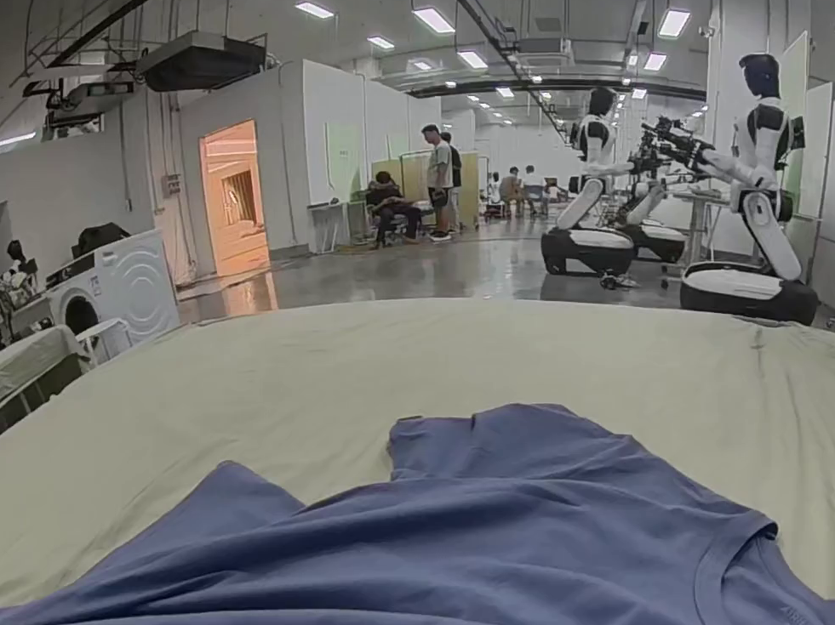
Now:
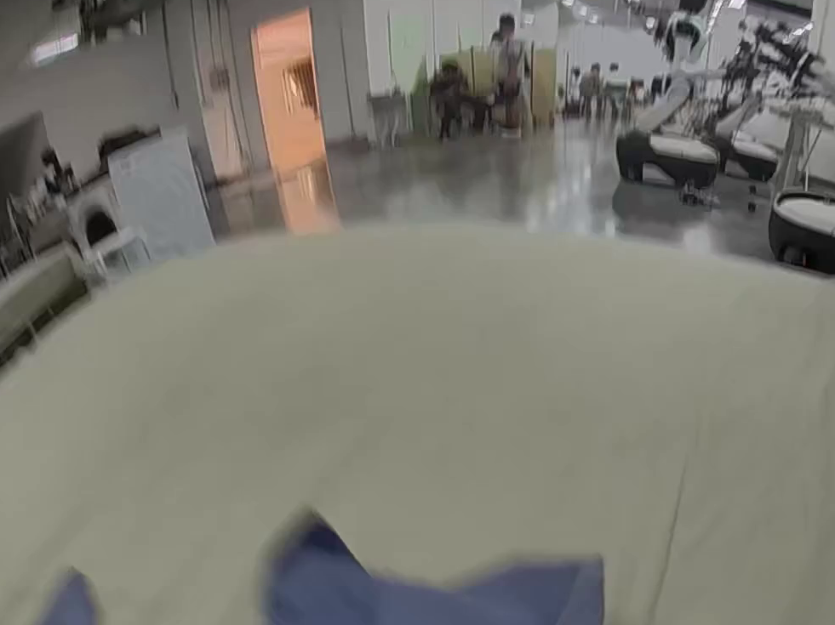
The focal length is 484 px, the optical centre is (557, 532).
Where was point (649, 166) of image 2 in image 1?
[571, 258]
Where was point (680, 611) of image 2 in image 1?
[650, 441]
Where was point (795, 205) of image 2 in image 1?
[701, 275]
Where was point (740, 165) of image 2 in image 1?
[652, 249]
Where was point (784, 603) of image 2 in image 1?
[705, 437]
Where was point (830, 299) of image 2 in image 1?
[723, 322]
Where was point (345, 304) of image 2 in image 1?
[390, 343]
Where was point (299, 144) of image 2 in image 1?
[241, 254]
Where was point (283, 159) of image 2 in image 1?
[228, 268]
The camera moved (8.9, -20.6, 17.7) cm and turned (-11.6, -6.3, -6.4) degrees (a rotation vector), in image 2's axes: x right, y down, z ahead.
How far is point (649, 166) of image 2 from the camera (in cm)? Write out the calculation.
In image 1: (571, 258)
Lens distortion: too large to triangulate
Depth ≈ 268.7 cm
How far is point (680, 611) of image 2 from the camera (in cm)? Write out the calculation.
In image 1: (650, 441)
Lens distortion: small
With the camera's turn undone = (650, 441) rotated by (11.6, 6.3, 6.4) degrees = (731, 345)
Shift in y = 345 - 611 = -266 px
Pixels from centre = 345 - 532 = -187 px
Depth = (focal length · move down - pixels from centre · move ahead) / shift = (484 · (-20.6) - (-187) · 17.7) / (-266) = (-9970.4 - (-3309.9)) / (-266) = -6660.5 / (-266) = 25.0 cm
